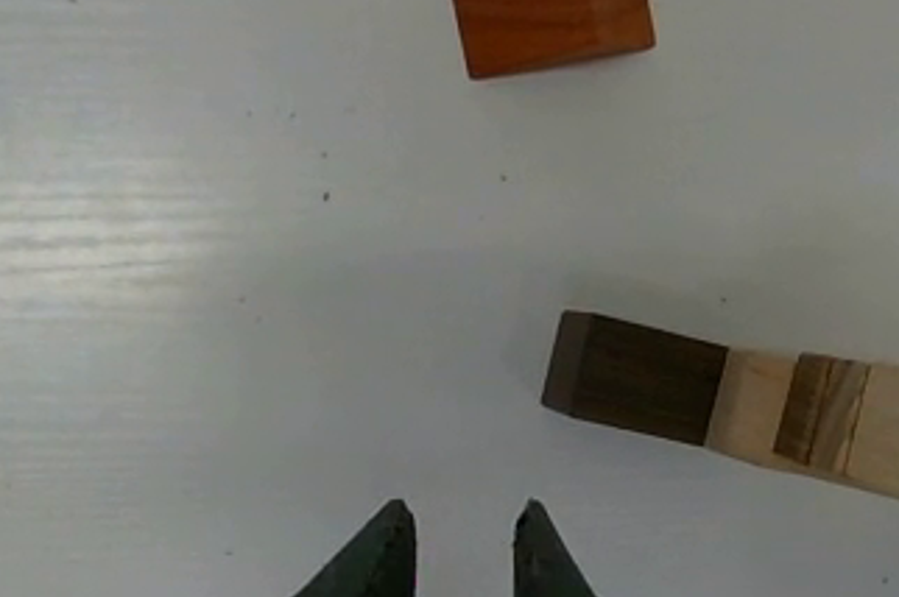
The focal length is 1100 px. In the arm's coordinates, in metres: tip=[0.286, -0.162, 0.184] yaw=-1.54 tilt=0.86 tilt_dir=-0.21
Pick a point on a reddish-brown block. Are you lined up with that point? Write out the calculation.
Reddish-brown block: pixel (568, 1)
Spot straight below the gripper: (321, 417)
Gap right in the picture ≈ 0.063 m
Gap up in the picture ≈ 0.114 m
Picture right, in the arm's axes = (cos(yaw), sin(yaw)) = (cos(-1.54), sin(-1.54)) = (0.031, -1.000)
Picture up, in the arm's axes = (-sin(yaw), cos(yaw)) = (1.000, 0.031)
Move = gap right × picture right + gap up × picture up = 0.063 × (0.031, -1.000) + 0.114 × (1.000, 0.031) = (0.116, -0.059) m
Target = tip + move = (0.286, -0.162) + (0.116, -0.059) = (0.402, -0.221) m
Distance to move = √(0.116² + (-0.059)²) = 0.130 m
Lined up (within 0.02 m)? 0.130 ≥ 0.02, so no
